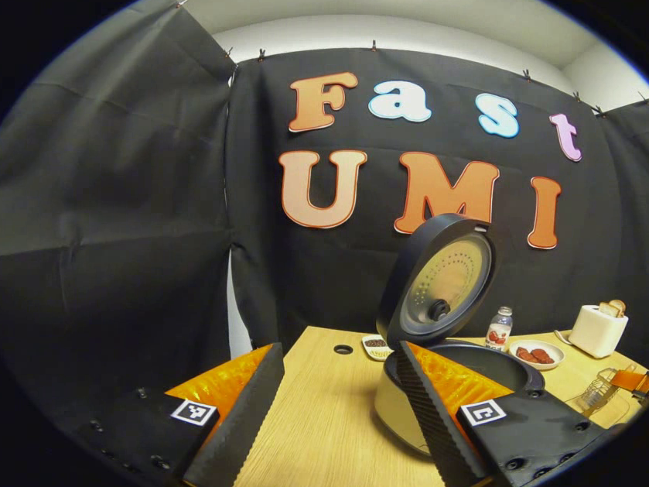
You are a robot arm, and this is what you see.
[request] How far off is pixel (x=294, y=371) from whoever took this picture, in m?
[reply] 0.538 metres
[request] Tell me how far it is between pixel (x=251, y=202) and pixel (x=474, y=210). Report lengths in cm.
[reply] 83.2 centimetres
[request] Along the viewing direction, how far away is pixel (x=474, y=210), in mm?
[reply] 727 millimetres
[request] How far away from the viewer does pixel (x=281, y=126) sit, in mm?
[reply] 867 millimetres
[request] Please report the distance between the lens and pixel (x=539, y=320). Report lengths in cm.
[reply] 67.6 centimetres
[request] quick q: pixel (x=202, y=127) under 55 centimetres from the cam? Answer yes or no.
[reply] no
